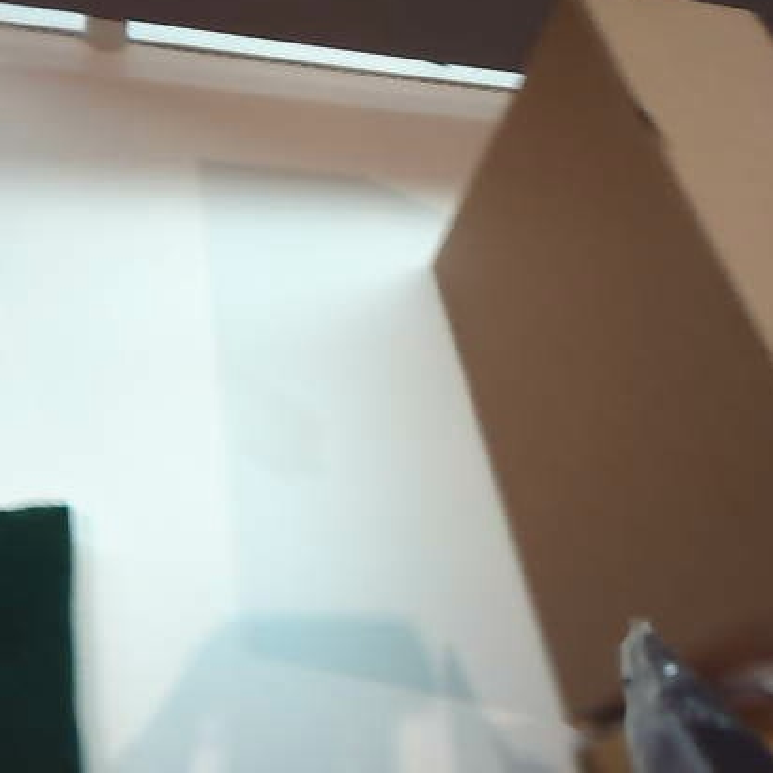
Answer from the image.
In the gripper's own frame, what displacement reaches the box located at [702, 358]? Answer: 109 mm to the right, 61 mm down, 166 mm forward
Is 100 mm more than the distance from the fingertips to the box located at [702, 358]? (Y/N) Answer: N
